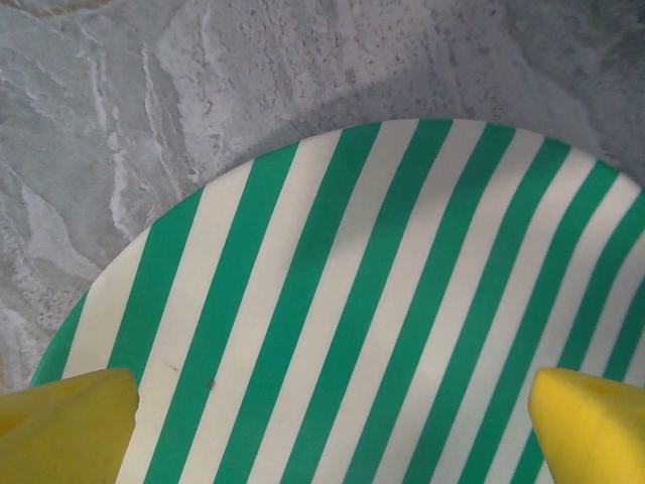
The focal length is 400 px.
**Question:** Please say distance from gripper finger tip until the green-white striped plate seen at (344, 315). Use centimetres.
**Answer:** 2.9 centimetres

